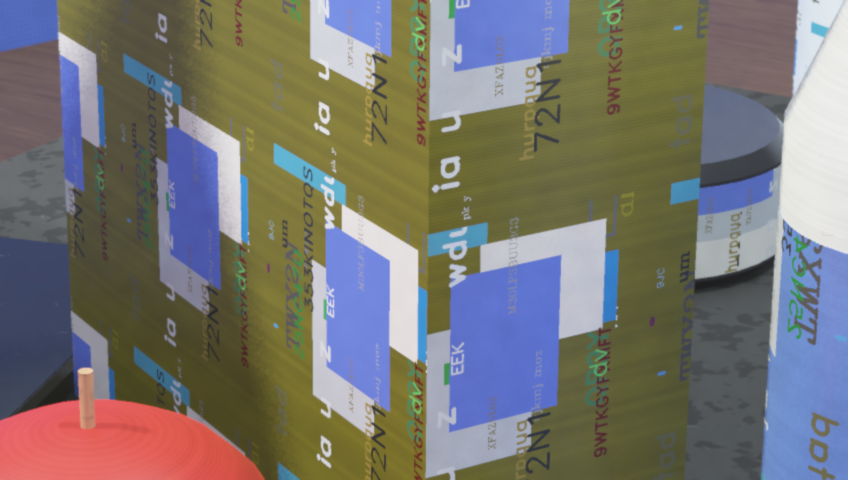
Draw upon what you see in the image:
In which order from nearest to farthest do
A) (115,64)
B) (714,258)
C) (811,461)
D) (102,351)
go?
(811,461) < (115,64) < (102,351) < (714,258)

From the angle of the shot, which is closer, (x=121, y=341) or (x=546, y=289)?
(x=546, y=289)

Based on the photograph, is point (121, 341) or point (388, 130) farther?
point (121, 341)

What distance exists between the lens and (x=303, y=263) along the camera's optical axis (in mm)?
477

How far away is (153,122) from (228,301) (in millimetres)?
44

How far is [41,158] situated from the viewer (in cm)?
75.2

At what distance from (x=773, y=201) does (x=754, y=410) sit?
8.9cm

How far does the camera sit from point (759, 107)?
691mm

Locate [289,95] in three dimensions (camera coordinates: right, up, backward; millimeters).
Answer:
(-25, 27, -469)

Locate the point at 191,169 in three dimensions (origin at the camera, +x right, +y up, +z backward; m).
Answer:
(-0.047, 0.014, -0.513)

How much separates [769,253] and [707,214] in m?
0.029

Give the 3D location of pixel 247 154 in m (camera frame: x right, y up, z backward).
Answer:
(-0.034, 0.017, -0.489)

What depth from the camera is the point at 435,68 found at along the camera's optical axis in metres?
0.424

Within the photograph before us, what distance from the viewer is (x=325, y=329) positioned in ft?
1.555

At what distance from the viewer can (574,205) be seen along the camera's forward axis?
0.449 metres

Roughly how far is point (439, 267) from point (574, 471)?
5.6 centimetres

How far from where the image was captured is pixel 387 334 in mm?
453

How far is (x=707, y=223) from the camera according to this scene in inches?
25.55

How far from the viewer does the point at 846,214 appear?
41.6 cm

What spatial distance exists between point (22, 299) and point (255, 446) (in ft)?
0.450

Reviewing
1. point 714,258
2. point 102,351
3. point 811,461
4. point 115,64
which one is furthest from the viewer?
point 714,258

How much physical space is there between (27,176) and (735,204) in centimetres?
21.5
